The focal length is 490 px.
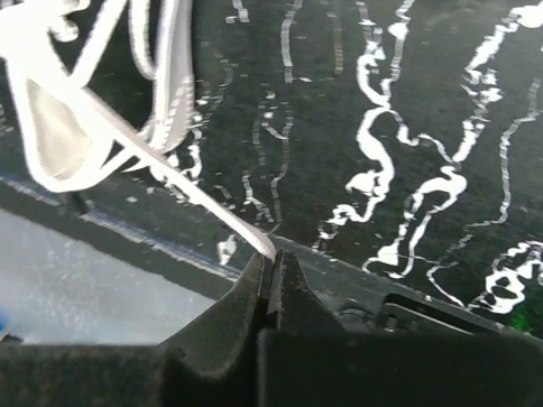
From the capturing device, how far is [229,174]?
337mm

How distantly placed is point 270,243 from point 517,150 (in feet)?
0.629

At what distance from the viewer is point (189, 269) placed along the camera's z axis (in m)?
0.444

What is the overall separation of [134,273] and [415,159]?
0.327 m

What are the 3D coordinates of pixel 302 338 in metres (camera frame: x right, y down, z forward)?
(0.002, 0.010, 0.035)

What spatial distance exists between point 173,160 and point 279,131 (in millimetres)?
96

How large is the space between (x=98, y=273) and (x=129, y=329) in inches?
4.32

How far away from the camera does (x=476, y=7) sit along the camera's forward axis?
0.663 ft

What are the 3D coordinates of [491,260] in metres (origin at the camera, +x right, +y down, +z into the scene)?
(0.136, 0.035, 0.291)

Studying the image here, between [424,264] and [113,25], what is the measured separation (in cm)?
24.4

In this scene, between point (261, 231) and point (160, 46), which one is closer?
point (160, 46)

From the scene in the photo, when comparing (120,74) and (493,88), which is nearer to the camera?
(493,88)

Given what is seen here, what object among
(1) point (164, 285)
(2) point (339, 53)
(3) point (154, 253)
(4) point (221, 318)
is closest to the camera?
(4) point (221, 318)

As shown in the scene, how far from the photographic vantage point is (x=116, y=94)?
12.97 inches

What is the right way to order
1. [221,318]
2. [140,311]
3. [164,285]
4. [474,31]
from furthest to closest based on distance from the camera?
[140,311], [164,285], [474,31], [221,318]

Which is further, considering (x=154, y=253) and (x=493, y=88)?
(x=154, y=253)

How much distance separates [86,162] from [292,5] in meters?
0.132

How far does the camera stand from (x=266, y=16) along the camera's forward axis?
247mm

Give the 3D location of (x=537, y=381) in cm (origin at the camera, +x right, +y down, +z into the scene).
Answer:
(1.8, 1.2, 3.1)

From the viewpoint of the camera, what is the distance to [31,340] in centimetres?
80.1

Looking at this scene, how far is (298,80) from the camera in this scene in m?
0.264

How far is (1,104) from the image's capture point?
0.393 metres

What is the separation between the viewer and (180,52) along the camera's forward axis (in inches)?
10.97
